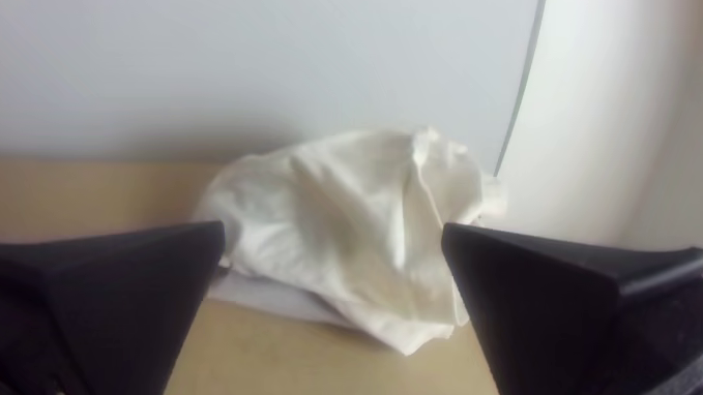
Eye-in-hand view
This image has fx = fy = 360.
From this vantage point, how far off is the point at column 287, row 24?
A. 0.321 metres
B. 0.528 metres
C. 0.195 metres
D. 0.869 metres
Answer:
B.
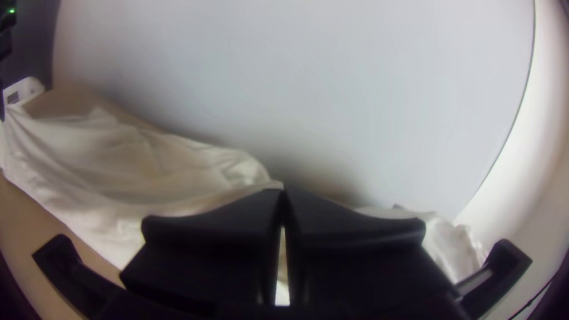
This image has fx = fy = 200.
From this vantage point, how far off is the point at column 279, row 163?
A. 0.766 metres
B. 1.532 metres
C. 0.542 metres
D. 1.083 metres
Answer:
C.
